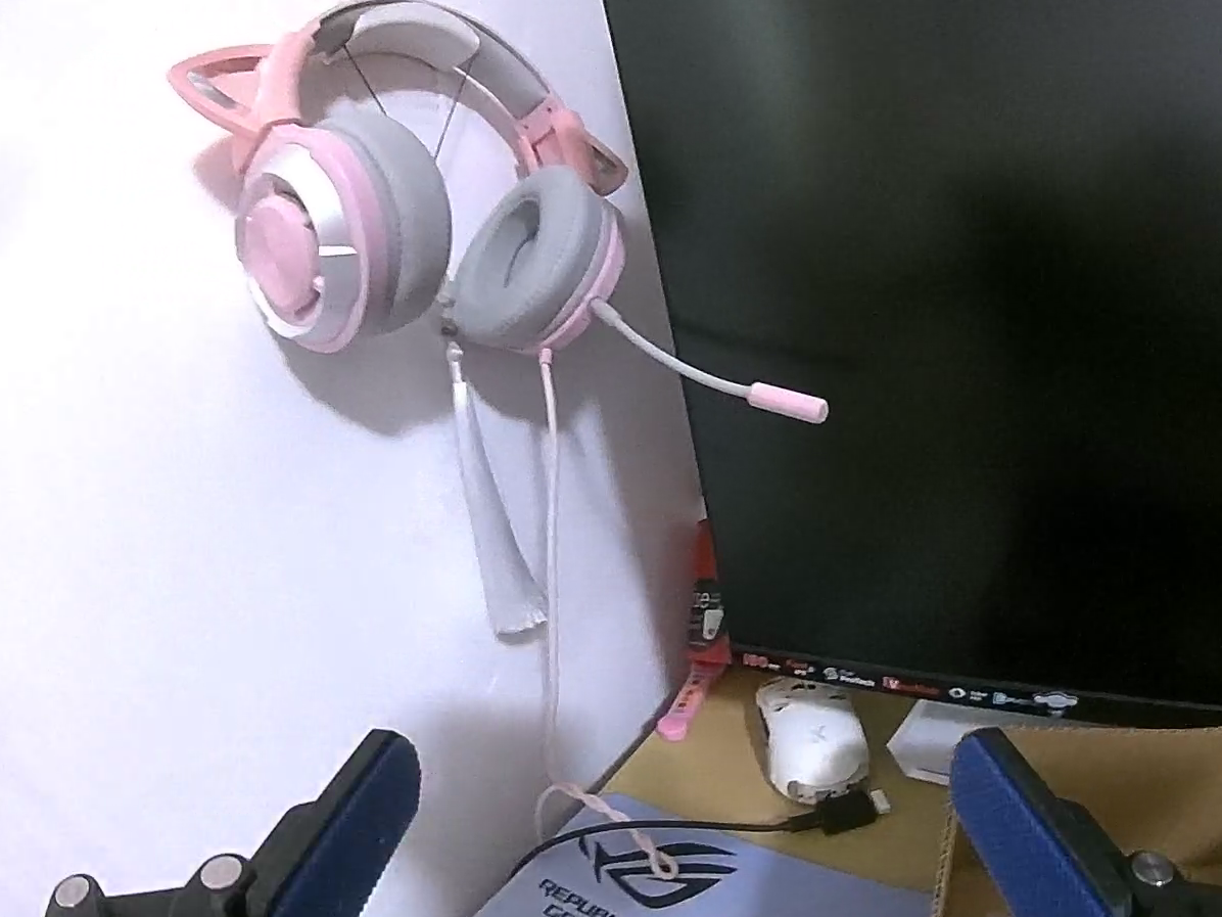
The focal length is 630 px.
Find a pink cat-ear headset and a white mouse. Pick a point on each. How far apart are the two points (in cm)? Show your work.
Pink cat-ear headset: at (389, 199), depth ≈ 17.1 cm
White mouse: at (813, 741), depth ≈ 36.2 cm
Difference across the image ≈ 29.0 cm
Depth difference = 36.2 − 17.1 = 19.1 cm
Straight-line distance = √(difference across the image² + depth difference²) = √(29.0² + 19.1²) = 34.7 cm
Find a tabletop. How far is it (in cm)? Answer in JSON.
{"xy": [910, 803], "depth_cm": 33.9}
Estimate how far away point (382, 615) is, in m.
0.29
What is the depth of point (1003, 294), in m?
0.19
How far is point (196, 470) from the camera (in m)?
0.20
